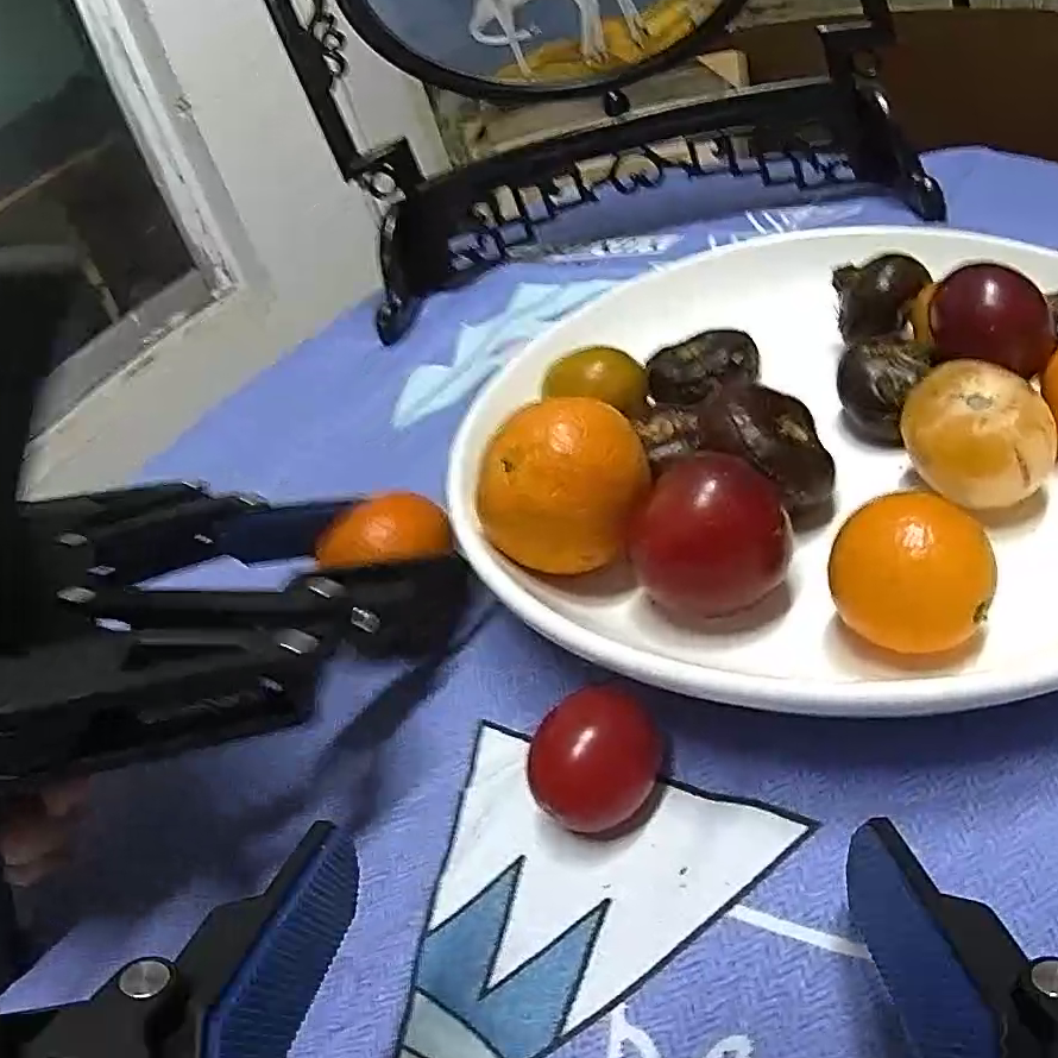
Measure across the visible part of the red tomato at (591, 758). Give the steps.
Actual size ≈ 2.7 cm
Edge pixels: (536, 730), (653, 790)
Size in pixels = √((653 - 536)² + (790 - 730)²) = 131 px
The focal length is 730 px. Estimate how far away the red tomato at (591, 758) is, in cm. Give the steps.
Distance from the camera = focal length · actual size / size in pixels = 730 · 2.7 / 131 = 15.0 cm
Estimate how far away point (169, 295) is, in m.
1.112
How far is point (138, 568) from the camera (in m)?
0.185
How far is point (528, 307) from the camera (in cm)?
41.2
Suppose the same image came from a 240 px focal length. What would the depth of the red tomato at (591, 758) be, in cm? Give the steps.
Distance from the camera = focal length · actual size / size in pixels = 240 · 2.7 / 131 = 4.9 cm
